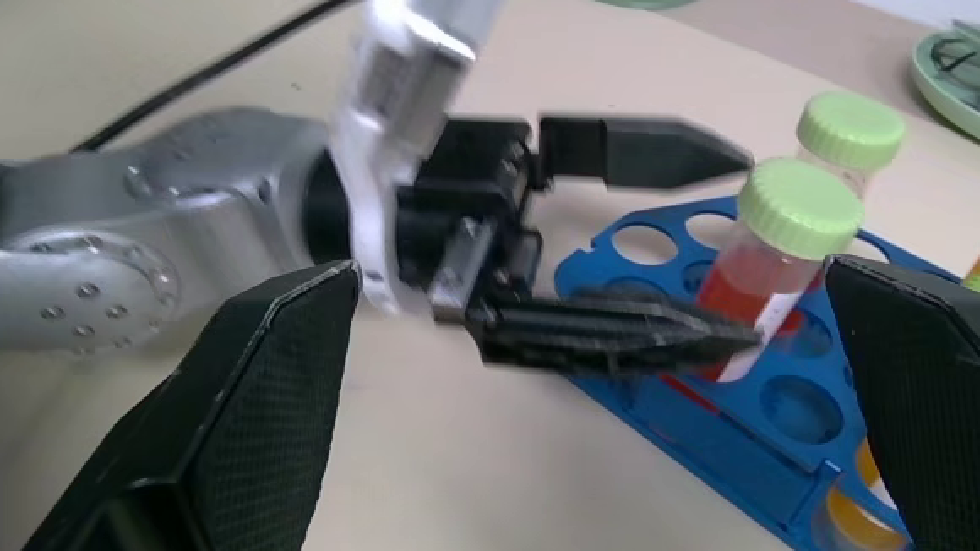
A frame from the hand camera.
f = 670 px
What would you say the width of the green cap at 798,207 is?
3.3 centimetres.
Give me the range from the camera to the green cap at 798,207.
18.4 centimetres.
Please give distance of the blue rack at 771,438 from the green cap at 798,207.
7.9 centimetres.
Depth of the blue rack at 771,438 from the viewer?
21.5 centimetres.
